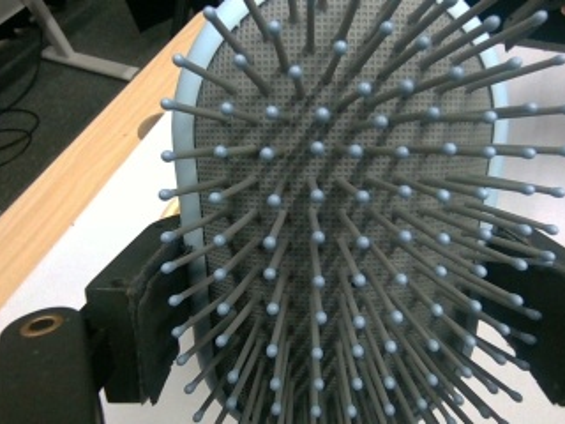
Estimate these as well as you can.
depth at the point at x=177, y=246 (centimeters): 8
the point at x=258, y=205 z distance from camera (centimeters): 8
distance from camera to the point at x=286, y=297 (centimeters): 8
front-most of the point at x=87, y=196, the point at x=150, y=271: point at x=150, y=271
